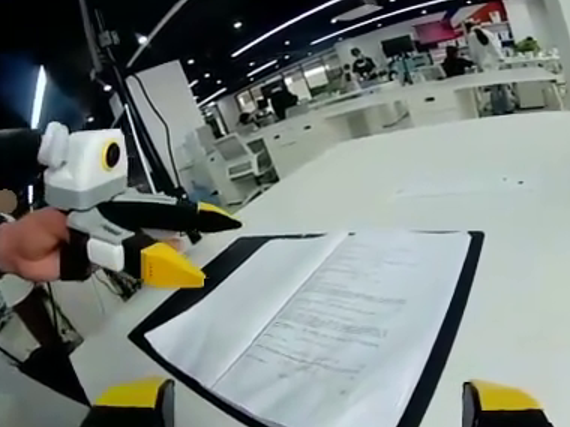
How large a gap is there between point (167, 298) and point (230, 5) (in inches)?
188.43

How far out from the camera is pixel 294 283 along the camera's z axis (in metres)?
0.408

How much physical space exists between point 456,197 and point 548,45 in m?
6.927

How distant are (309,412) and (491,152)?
63.3cm

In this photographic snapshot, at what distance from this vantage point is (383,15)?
5.397 meters

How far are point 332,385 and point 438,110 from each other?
2.347 meters

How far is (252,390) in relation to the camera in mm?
259

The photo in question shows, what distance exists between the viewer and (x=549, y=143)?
50.4 centimetres

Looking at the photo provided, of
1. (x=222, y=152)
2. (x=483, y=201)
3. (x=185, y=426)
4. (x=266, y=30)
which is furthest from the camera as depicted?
(x=266, y=30)

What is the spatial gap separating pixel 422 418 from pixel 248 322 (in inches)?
9.50

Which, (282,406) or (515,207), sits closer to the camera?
(282,406)

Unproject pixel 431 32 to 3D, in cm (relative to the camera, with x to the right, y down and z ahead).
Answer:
(222.8, -299.8, 408.5)

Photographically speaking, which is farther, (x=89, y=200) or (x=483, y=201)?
(x=483, y=201)

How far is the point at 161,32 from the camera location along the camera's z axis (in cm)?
377.0

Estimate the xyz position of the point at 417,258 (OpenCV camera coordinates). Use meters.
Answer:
(0.156, 0.051, 0.347)

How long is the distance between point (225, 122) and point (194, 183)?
1.774m

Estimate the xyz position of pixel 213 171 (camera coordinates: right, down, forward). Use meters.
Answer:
(-0.880, -0.527, 3.831)

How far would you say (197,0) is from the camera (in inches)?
138.95

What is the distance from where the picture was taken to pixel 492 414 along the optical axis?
87mm

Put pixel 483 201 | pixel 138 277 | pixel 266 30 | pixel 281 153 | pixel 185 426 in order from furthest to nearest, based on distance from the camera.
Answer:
1. pixel 266 30
2. pixel 281 153
3. pixel 483 201
4. pixel 185 426
5. pixel 138 277

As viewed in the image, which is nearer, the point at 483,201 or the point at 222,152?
the point at 483,201

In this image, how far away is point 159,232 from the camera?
30.1 centimetres

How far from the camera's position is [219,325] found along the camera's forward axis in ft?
1.281
